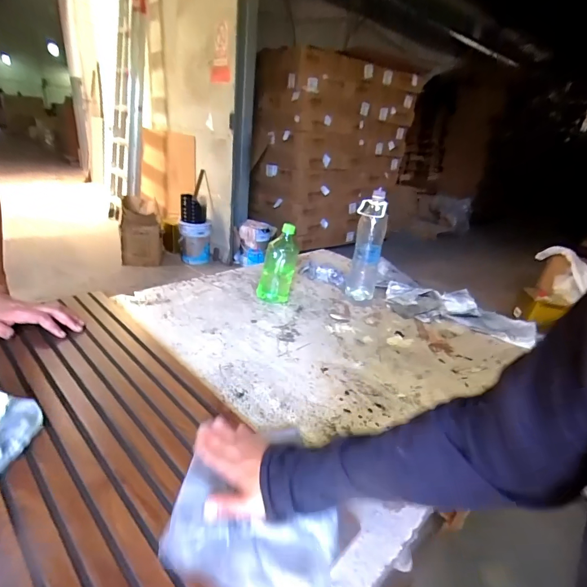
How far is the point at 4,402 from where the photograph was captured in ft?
1.521

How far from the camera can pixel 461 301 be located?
1.037 metres

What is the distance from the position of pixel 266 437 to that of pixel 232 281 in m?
0.597

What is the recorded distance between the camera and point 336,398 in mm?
639

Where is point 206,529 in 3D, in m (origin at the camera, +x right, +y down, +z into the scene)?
(-0.095, 0.258, 0.382)

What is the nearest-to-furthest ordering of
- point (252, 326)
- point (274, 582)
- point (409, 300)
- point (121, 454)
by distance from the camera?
1. point (274, 582)
2. point (121, 454)
3. point (252, 326)
4. point (409, 300)

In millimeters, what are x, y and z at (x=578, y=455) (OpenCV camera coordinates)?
(179, 102, 226)

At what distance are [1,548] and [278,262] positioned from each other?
2.284ft

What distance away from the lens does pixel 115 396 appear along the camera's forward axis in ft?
1.828

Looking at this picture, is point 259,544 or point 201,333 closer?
point 259,544

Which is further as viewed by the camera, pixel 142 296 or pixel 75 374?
pixel 142 296

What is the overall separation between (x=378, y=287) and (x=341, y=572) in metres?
0.853

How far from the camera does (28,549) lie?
0.357 m

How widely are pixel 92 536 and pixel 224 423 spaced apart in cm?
19.5

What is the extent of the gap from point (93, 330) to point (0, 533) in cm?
39.1

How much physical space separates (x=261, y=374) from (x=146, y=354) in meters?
0.220

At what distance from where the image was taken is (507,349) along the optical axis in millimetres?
882

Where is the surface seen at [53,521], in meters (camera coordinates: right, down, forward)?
(-0.264, 0.251, 0.382)

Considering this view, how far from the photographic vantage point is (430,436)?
0.353 metres

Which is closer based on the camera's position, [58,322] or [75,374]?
[75,374]

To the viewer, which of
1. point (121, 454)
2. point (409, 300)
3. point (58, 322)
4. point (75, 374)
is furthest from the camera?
point (409, 300)

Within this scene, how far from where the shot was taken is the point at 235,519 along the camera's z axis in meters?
0.391

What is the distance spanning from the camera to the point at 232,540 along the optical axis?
1.242 feet
